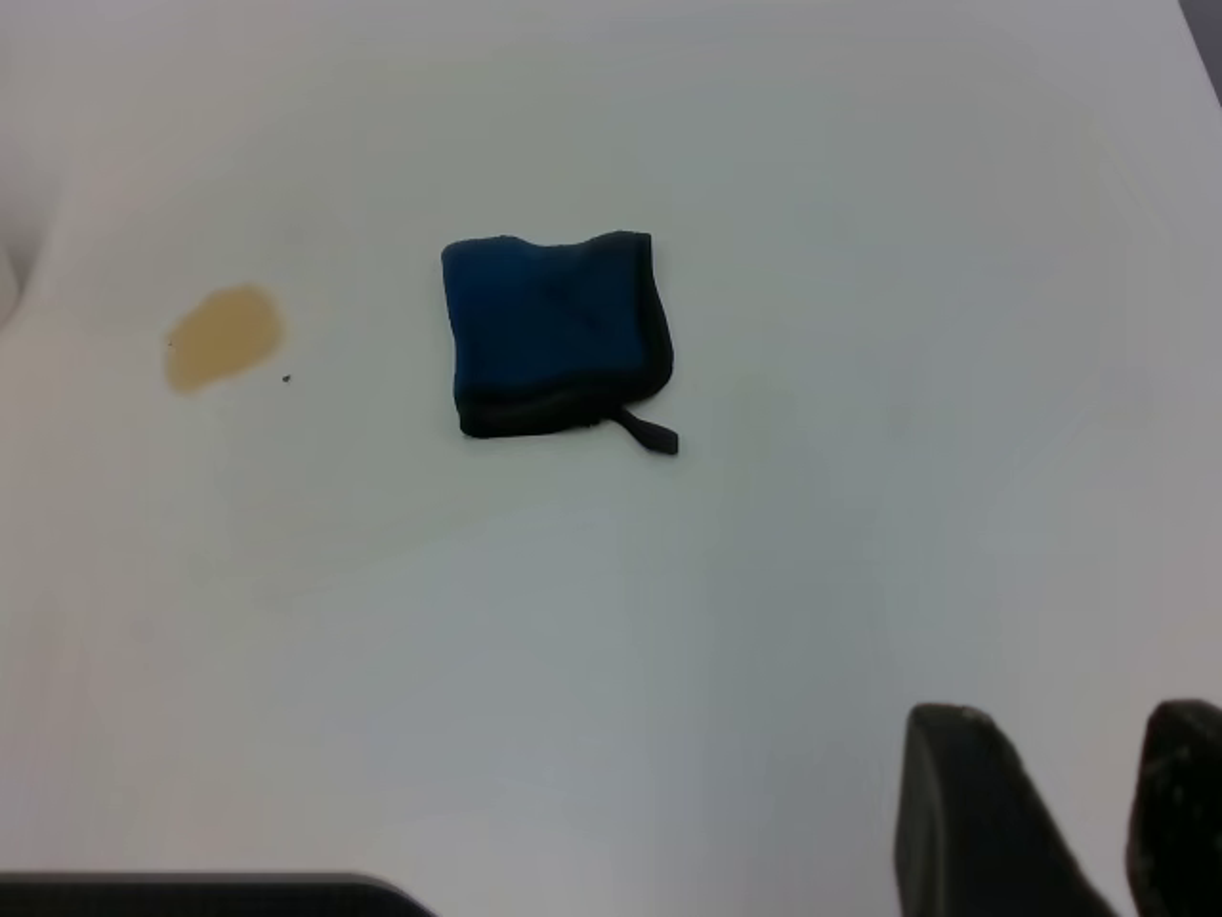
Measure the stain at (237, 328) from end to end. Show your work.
Real span ≈ 5.9 cm
Opposite edges: (167, 356), (277, 313)
Span in the image = √((277 - 167)² + (356 - 313)²) = 118 px
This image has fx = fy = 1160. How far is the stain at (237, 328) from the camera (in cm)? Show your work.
Depth = focal length × real span / span in the image = 1160 × 5.9 / 118 = 58.0 cm
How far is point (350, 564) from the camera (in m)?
0.526
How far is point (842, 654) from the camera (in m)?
0.486
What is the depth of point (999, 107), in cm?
66.8
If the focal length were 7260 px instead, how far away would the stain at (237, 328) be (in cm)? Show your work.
Depth = focal length × real span / span in the image = 7260 × 5.9 / 118 = 363.0 cm
